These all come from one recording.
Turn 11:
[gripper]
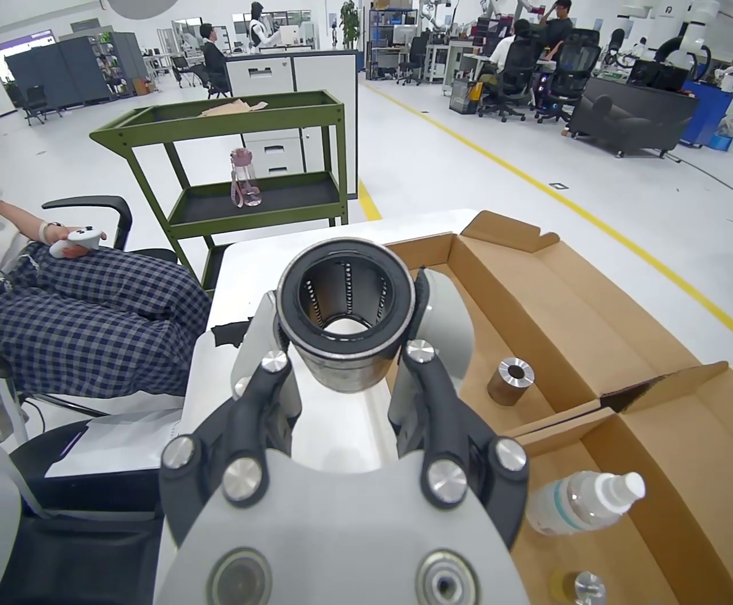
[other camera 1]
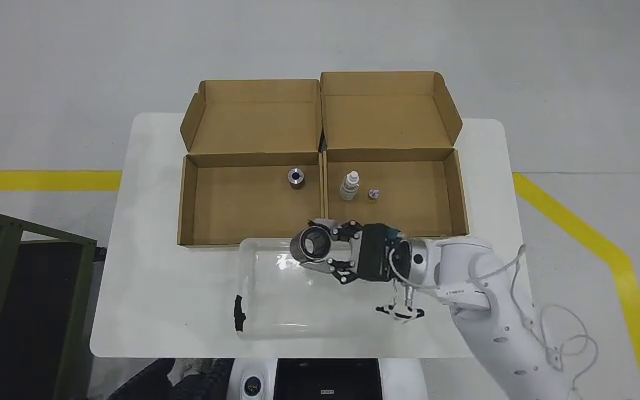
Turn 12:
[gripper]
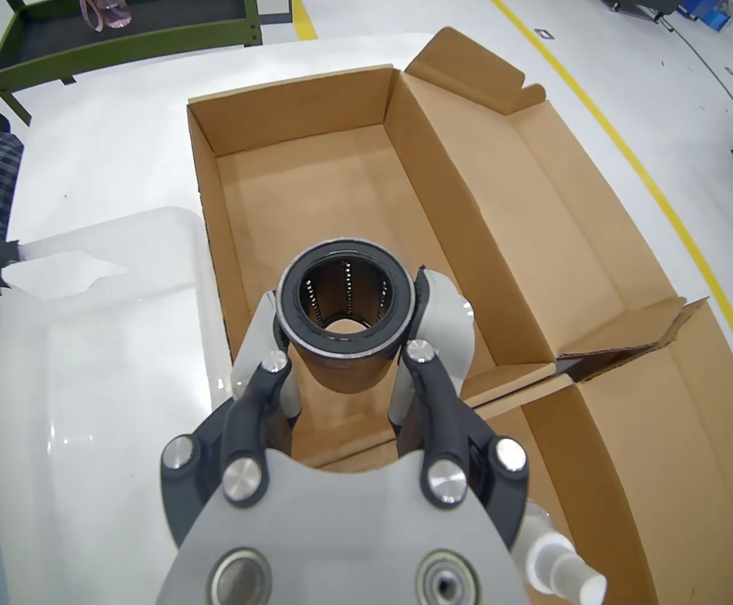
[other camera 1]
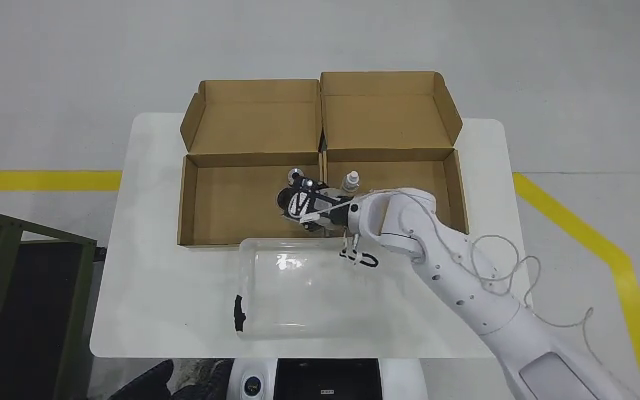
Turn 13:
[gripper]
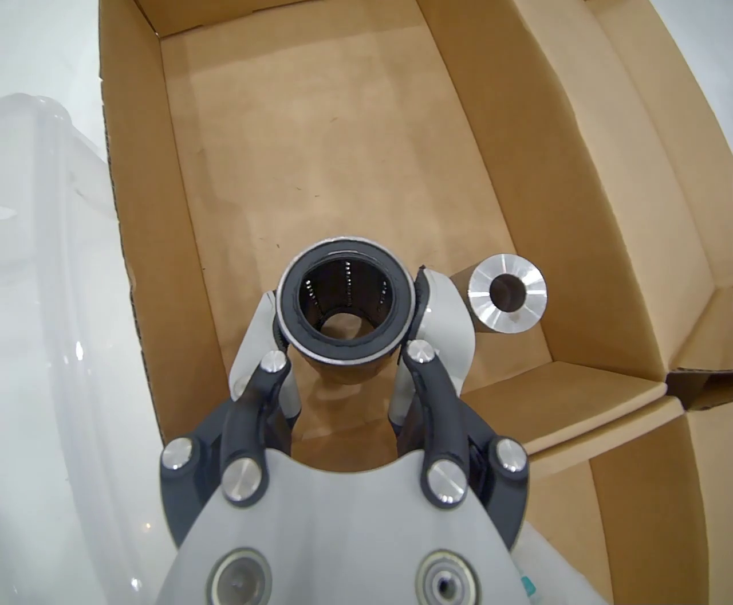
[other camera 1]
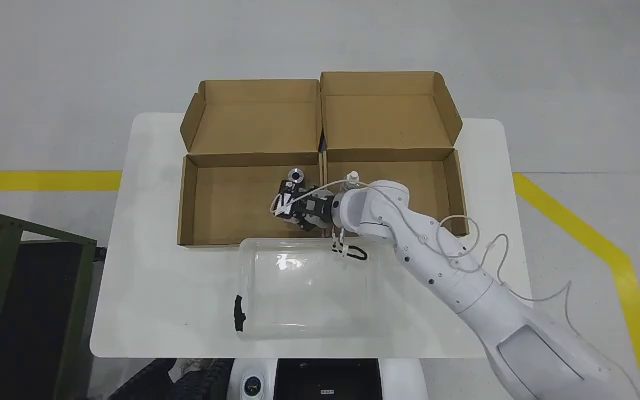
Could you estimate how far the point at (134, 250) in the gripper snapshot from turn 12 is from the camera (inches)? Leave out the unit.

7.5

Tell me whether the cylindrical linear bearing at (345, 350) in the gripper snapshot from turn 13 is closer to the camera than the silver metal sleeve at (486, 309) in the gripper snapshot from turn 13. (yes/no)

yes

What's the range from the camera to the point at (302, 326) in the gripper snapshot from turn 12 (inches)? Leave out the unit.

4.0

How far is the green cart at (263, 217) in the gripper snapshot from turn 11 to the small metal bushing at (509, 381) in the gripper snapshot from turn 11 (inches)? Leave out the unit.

36.0

